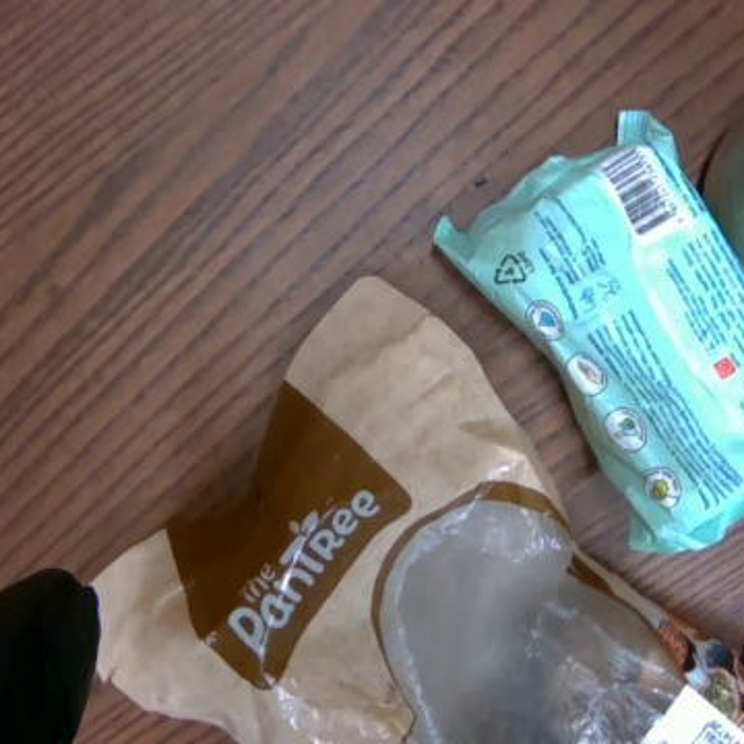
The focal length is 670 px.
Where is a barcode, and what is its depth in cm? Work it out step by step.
Pixel: (637, 176)
Edge pixels: (624, 154), (660, 226)
Size in pixels = √((660 - 624)² + (226 - 154)²) = 80 px
Real size ≈ 2.4 cm
Depth = focal length × real size / size in pixels = 670 × 2.4 / 80 = 20.1 cm
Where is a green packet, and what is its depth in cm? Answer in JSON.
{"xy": [596, 255], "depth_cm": 19.8}
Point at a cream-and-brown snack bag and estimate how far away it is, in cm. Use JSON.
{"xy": [389, 608], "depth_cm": 20.9}
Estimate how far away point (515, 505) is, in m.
0.207
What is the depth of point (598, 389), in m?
0.190
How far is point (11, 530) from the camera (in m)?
0.227
